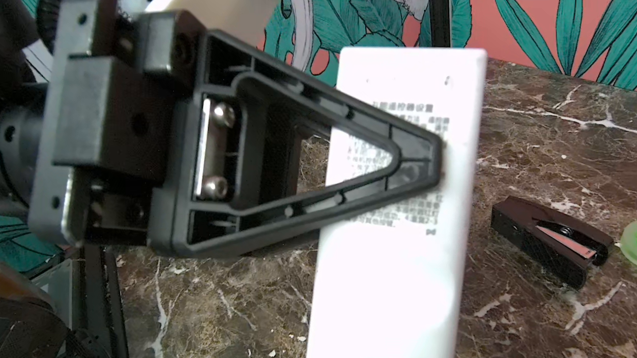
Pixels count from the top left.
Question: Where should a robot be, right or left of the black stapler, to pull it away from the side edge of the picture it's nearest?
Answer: left

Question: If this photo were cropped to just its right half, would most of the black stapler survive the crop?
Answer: yes

